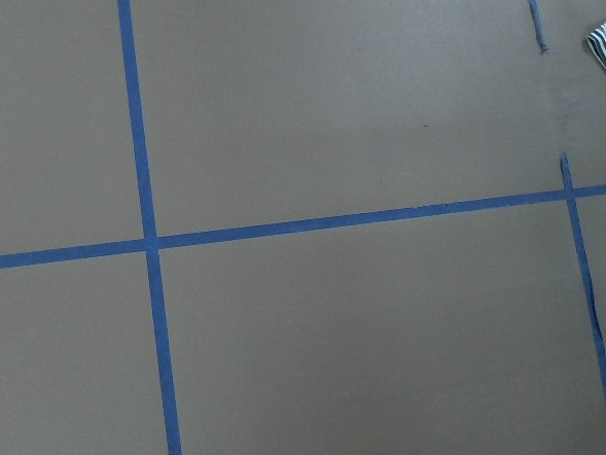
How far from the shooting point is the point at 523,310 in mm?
453

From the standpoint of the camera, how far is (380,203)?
43.5 centimetres

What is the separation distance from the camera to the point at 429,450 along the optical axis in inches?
16.36

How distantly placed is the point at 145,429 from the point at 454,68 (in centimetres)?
42.4

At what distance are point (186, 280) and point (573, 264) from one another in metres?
0.37

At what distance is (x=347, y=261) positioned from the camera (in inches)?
16.59

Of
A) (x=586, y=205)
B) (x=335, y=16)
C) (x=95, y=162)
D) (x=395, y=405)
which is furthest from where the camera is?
(x=586, y=205)

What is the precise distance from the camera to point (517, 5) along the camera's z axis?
49.4cm

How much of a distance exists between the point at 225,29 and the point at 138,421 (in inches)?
13.22

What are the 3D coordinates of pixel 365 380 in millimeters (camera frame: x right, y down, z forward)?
(54, 132, 411)

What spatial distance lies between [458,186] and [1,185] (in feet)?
1.28

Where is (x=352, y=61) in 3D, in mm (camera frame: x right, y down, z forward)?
(46, -154, 447)

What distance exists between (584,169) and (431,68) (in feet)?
0.62

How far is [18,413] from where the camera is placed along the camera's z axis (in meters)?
0.35

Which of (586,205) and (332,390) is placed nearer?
(332,390)

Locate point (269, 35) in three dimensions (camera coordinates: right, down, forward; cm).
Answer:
(-3.1, -17.2, 43.2)

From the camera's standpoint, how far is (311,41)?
44.0 centimetres

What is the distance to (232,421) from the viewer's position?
38.4 centimetres

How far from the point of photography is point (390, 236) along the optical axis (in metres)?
0.43

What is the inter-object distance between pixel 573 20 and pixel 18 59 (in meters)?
0.54

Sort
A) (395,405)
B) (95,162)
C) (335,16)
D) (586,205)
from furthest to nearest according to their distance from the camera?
(586,205), (335,16), (395,405), (95,162)

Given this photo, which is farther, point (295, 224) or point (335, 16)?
point (335, 16)

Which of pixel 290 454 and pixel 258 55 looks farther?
pixel 258 55
